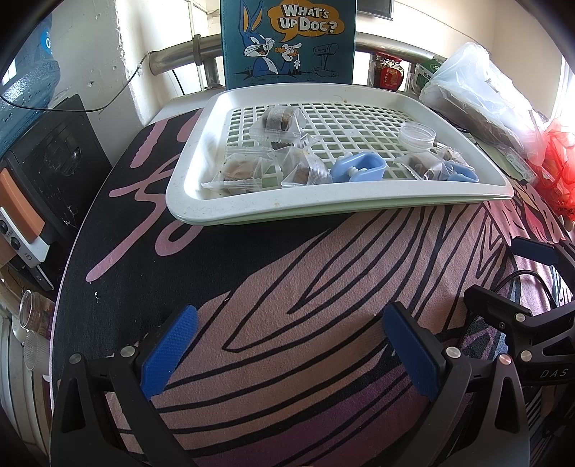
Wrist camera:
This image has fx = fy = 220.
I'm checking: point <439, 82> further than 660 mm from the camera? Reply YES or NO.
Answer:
NO.
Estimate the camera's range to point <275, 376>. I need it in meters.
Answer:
0.09 m.
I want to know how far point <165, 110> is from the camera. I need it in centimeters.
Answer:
34 cm.
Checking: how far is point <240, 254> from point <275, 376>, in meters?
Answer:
0.08 m.
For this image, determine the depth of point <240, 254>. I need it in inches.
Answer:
5 in.
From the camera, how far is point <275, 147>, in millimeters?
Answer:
163 mm.
